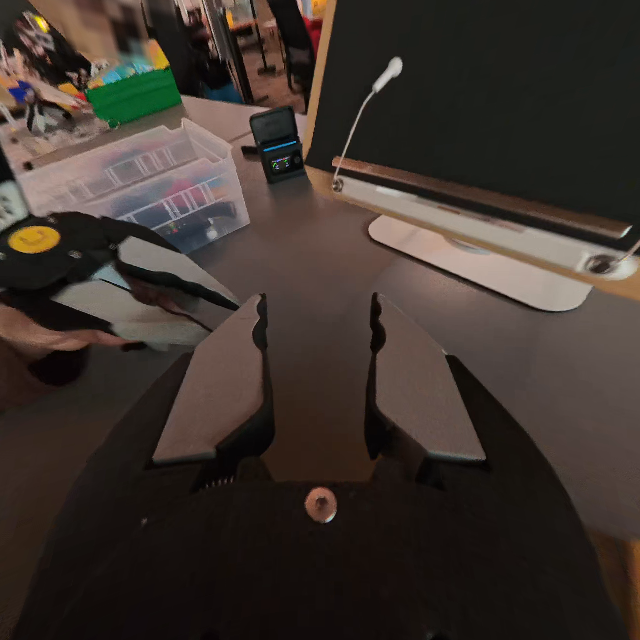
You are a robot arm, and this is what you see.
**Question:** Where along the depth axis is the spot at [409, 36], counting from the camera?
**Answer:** 19.4 cm

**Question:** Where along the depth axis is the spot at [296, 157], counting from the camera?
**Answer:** 44.9 cm

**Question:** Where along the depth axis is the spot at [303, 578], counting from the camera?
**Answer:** 4.1 cm

